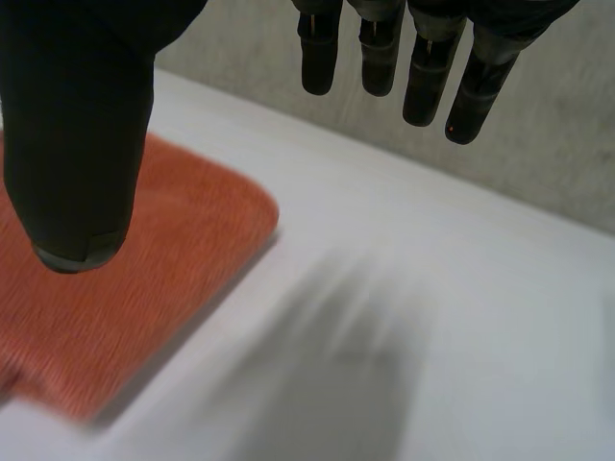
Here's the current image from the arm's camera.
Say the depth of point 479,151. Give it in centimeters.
Around 62.6 centimeters

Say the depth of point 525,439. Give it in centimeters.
Around 20.7 centimeters

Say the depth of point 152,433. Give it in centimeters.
Around 16.4 centimeters

